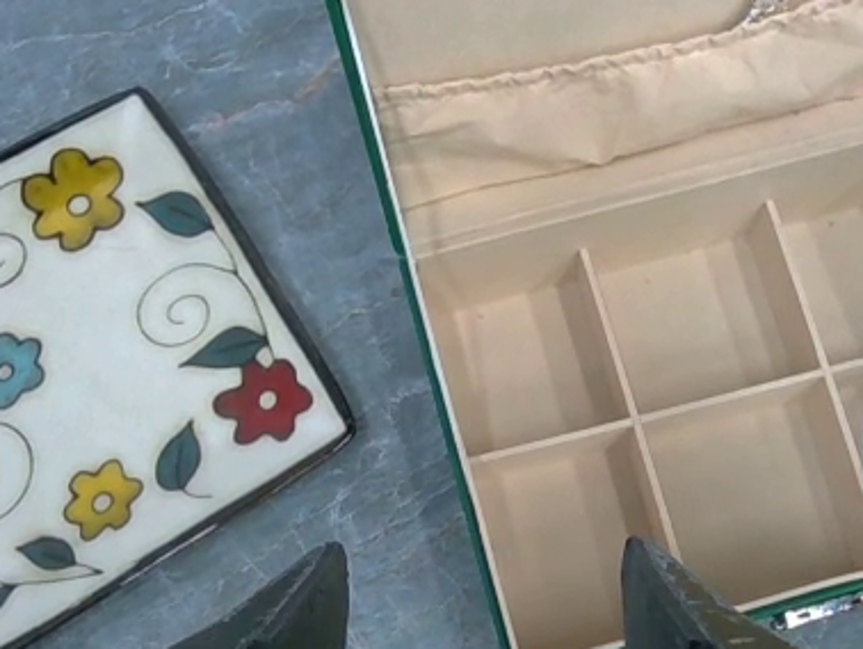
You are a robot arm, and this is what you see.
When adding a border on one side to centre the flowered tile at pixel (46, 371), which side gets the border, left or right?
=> left
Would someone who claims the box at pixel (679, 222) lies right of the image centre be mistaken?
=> no
